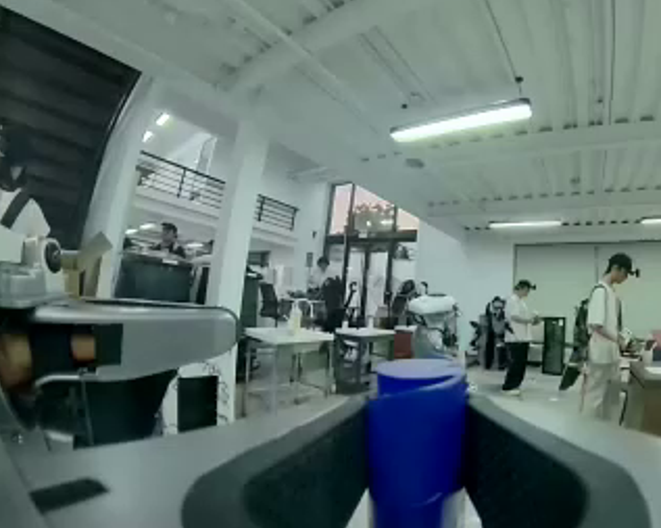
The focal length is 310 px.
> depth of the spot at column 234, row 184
2.85m.
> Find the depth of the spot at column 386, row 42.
1.98m.
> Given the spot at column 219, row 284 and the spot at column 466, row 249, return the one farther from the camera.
The spot at column 466, row 249.
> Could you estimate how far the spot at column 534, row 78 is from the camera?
1.90m.
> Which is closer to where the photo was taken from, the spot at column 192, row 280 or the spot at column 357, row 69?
The spot at column 357, row 69.
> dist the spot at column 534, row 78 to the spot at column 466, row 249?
4.46m.
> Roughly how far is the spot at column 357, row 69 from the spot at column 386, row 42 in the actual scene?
0.41m.
